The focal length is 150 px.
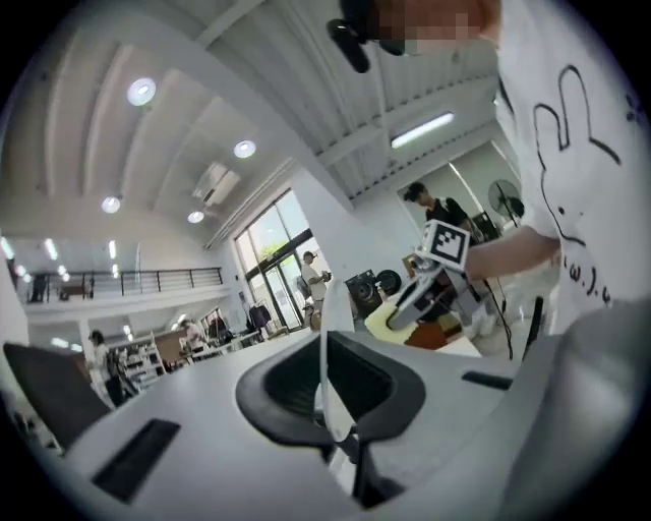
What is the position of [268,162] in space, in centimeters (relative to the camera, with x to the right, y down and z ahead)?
(-188.3, -327.4, 459.5)

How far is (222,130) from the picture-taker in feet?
9.735

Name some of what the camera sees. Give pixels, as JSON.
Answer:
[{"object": "plate", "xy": [328, 335]}]

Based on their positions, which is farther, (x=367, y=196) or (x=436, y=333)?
(x=367, y=196)

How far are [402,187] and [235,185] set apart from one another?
5.427 metres

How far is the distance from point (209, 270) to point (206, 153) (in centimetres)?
445.6

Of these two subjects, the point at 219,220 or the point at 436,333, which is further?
the point at 219,220

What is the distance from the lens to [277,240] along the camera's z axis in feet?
17.419

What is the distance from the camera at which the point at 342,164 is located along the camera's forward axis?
2466 mm

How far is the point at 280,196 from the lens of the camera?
17.137 ft

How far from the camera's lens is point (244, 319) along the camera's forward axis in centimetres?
538.0

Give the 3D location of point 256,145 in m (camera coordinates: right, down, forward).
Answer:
(-2.016, -3.441, 3.841)

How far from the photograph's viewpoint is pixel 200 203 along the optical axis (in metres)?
4.692

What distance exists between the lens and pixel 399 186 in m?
3.468

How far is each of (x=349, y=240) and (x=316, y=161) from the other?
2.387 m

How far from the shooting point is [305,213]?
441.0 centimetres

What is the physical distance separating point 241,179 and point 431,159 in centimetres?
593.0

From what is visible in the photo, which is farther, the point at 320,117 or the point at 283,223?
the point at 283,223
